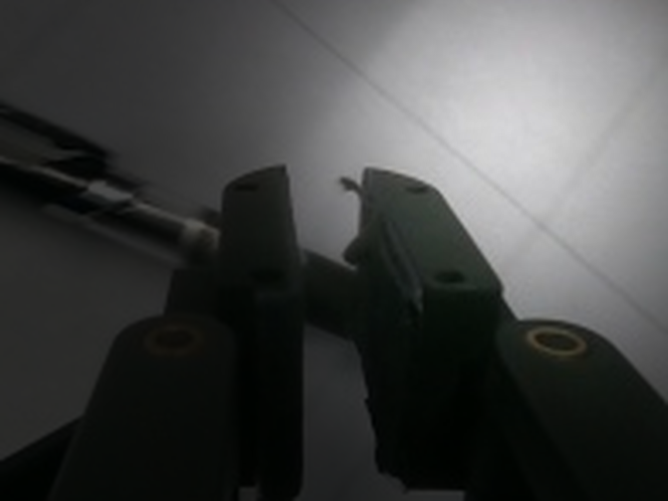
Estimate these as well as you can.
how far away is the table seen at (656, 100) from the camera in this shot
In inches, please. 6
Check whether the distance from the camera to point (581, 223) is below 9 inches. Yes.
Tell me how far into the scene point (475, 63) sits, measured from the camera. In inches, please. 6
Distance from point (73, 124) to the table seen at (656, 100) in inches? 4
